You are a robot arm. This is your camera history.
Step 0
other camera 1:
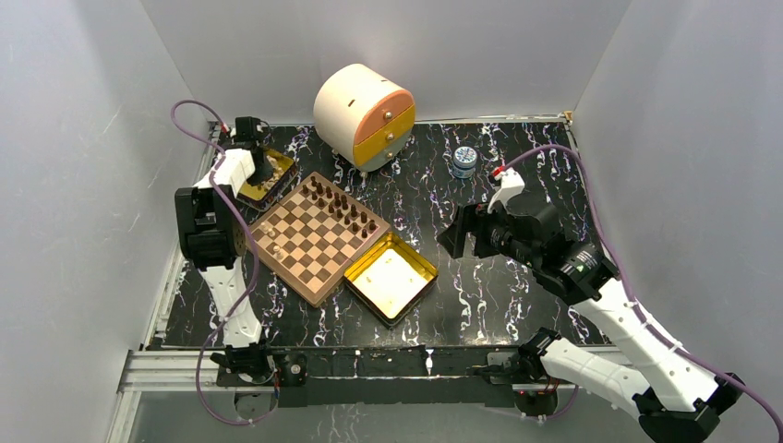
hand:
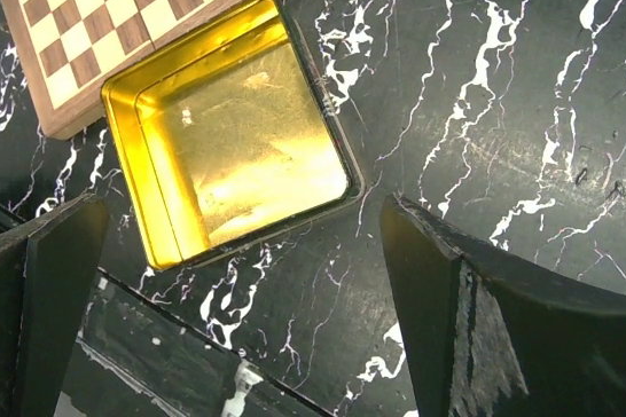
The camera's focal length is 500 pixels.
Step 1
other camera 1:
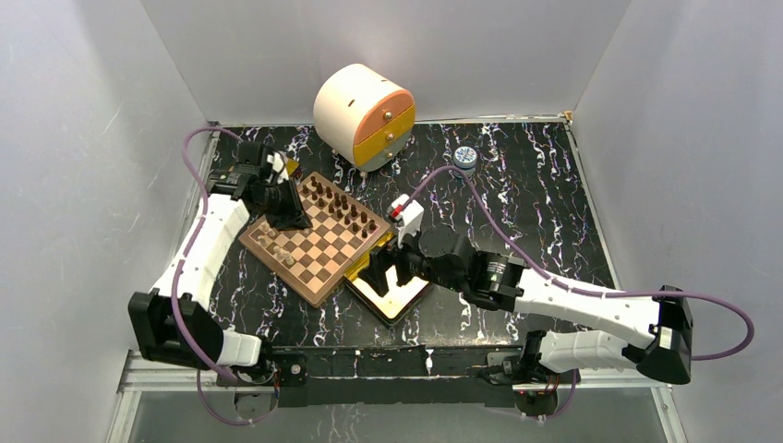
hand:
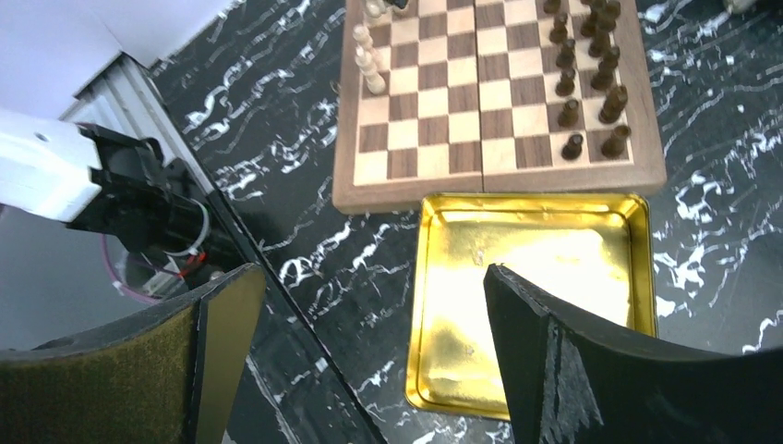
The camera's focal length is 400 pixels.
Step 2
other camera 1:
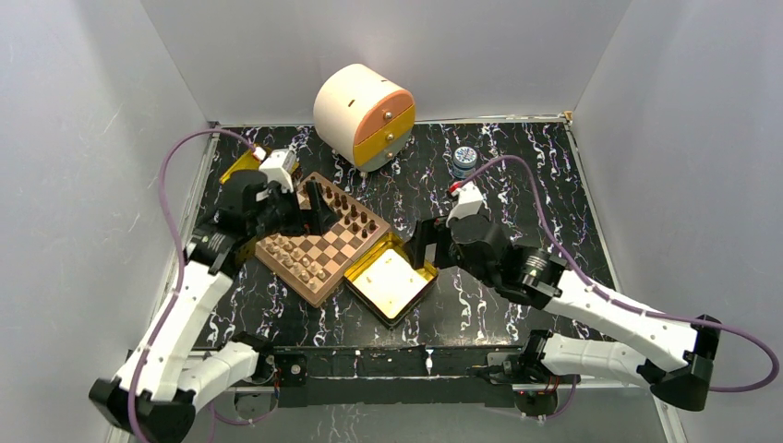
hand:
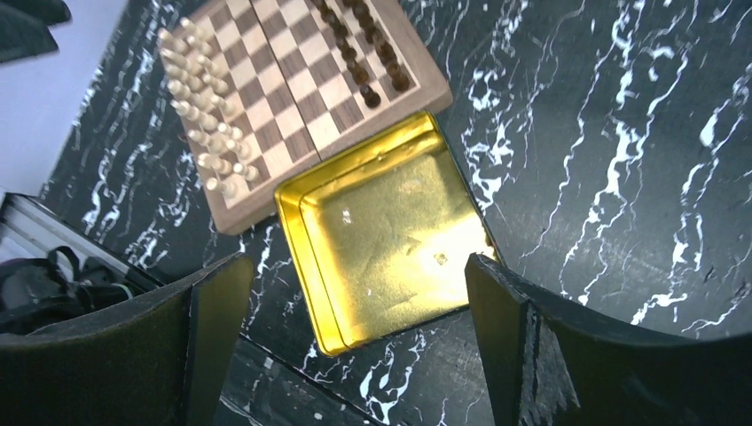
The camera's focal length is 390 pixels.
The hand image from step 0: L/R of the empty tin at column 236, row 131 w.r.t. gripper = Left
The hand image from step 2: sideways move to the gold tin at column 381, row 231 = 1.5 cm right
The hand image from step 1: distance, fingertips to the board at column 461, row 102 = 27.7 cm
